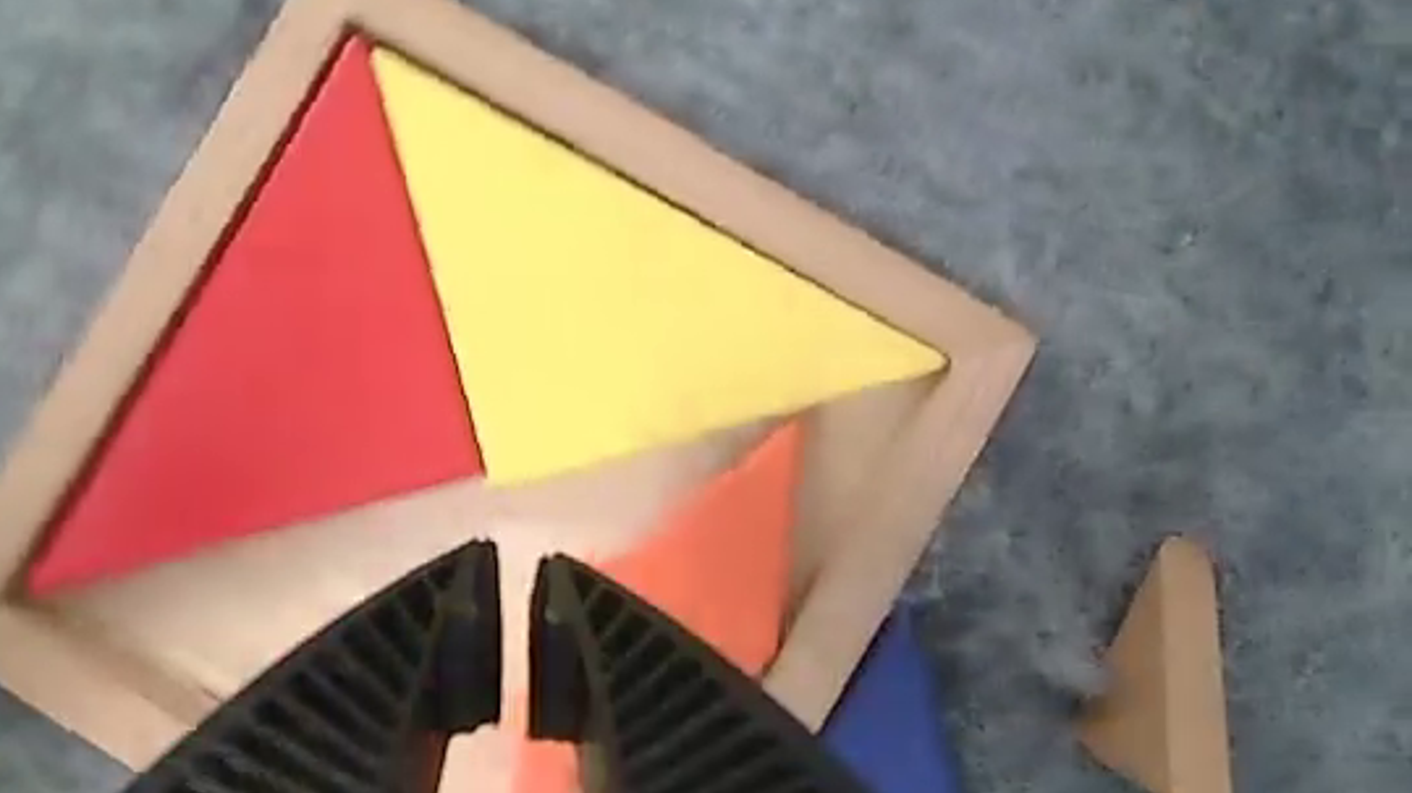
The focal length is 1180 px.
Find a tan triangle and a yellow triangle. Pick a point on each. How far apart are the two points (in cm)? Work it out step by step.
Tan triangle: at (1169, 684), depth ≈ 16.1 cm
Yellow triangle: at (601, 307), depth ≈ 17.4 cm
Gap across the image ≈ 9.3 cm
Depth gap = 17.4 - 16.1 = 1.3 cm
Total distance = √(gap across the image² + depth gap²) = √(9.3² + 1.3²) = 9.4 cm
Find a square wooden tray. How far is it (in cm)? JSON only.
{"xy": [132, 281], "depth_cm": 17.7}
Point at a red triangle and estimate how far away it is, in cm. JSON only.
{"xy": [286, 380], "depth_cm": 17.5}
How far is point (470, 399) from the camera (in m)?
0.173
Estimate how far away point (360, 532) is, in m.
0.178
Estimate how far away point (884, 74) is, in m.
0.181
